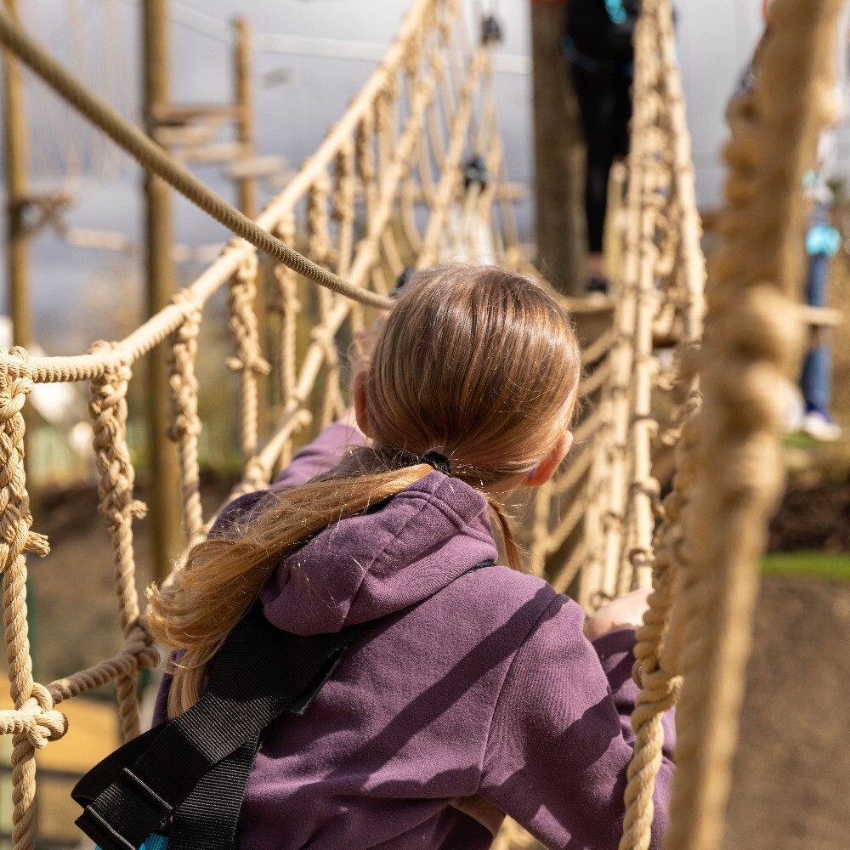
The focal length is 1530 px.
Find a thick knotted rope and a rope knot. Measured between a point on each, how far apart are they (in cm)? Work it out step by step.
Thick knotted rope: pixel (119, 508), depth ≈ 145.2 cm
Rope knot: pixel (42, 718), depth ≈ 131.7 cm
Offset across the image ≈ 17.7 cm
Depth offset = 145.2 - 131.7 = 13.5 cm
Straight-line distance = √(offset across the image² + depth offset²) = √(17.7² + 13.5²) = 22.3 cm
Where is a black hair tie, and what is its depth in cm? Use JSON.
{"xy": [424, 458], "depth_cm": 128.2}
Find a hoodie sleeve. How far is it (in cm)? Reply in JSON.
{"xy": [320, 455], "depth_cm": 164.1}
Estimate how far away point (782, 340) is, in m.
0.83
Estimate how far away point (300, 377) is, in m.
2.15
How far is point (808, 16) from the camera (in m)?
0.84
